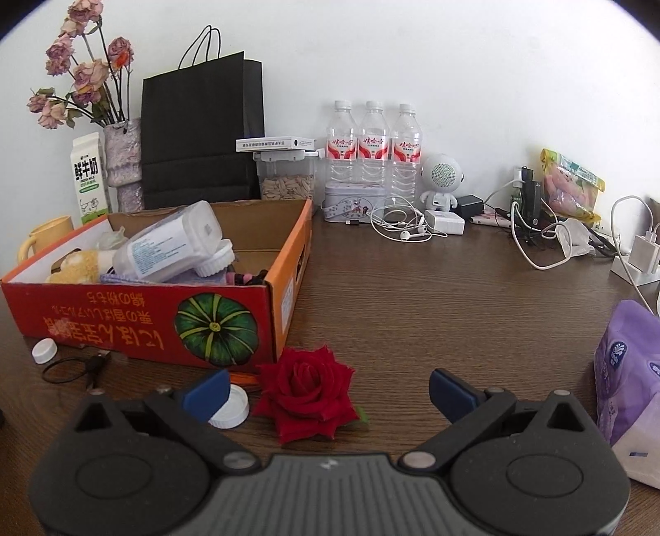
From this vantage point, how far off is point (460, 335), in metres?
I'd say 0.249 m.
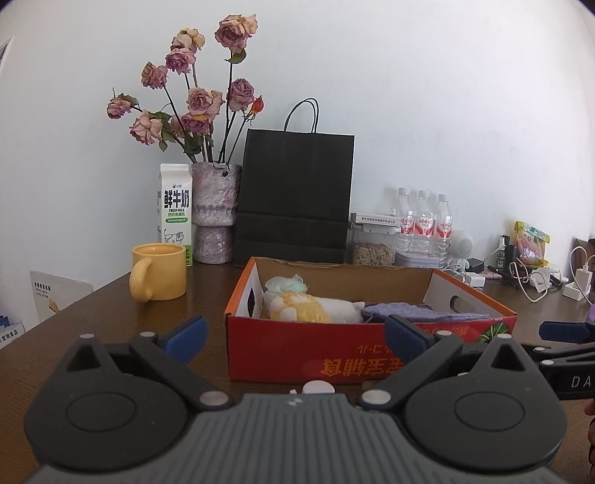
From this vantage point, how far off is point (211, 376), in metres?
I'd say 0.244 m.
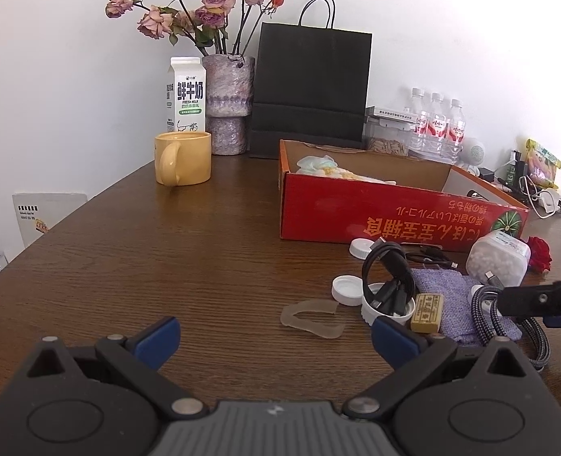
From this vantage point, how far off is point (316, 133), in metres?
I'd say 0.661 m.
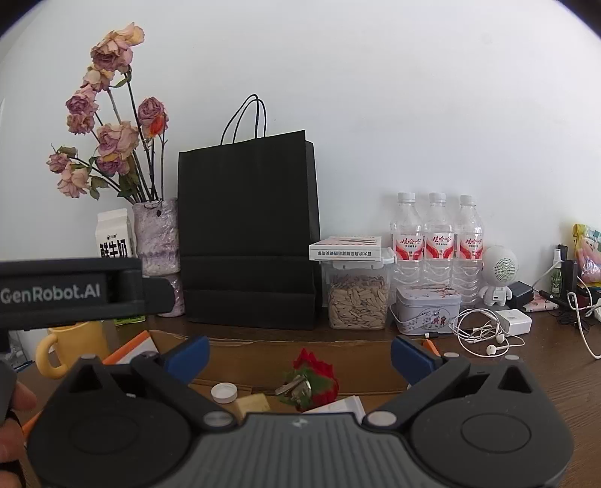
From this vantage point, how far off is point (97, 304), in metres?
I'd say 0.084 m.
